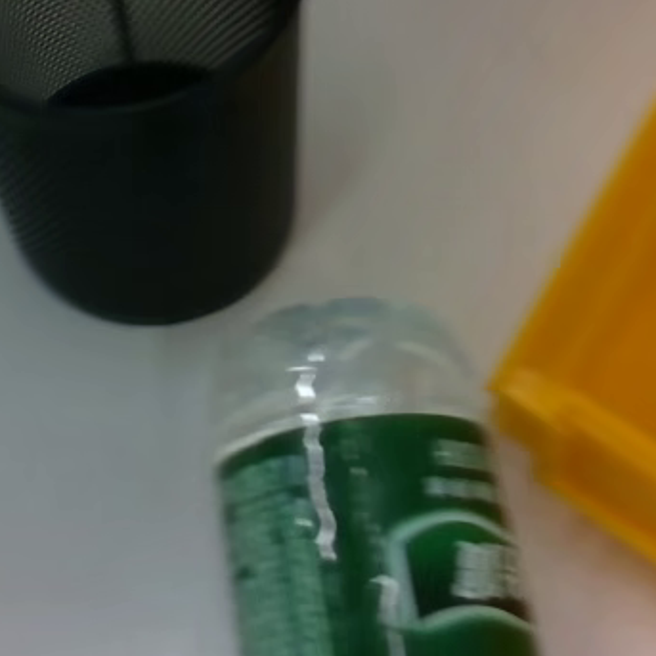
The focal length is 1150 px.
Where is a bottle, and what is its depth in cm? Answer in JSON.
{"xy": [370, 538], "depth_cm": 21.9}
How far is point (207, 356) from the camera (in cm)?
29.5
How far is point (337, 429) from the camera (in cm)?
22.8
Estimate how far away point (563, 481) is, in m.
0.248
